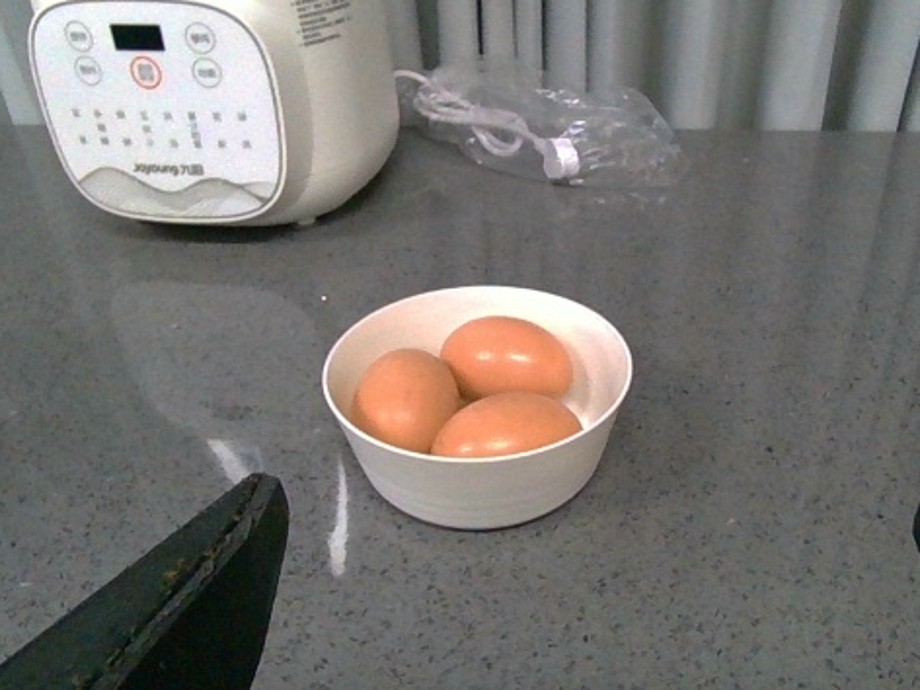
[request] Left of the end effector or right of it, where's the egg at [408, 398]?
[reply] left
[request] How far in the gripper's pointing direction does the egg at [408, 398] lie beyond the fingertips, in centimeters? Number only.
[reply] 16.6
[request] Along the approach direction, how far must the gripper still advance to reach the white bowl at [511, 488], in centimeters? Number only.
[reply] 13.0
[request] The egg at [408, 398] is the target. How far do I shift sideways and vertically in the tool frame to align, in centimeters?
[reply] 5.3 left; 10.4 down
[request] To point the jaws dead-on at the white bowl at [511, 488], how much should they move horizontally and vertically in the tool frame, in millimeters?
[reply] 13 left; 116 down
